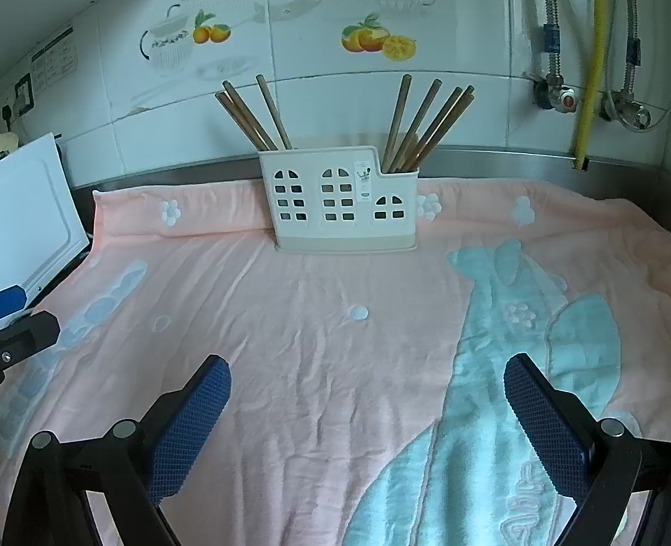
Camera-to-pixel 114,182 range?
~54.2 cm

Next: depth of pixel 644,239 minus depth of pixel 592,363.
~9.0 cm

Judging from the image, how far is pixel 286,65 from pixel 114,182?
~40.0 cm

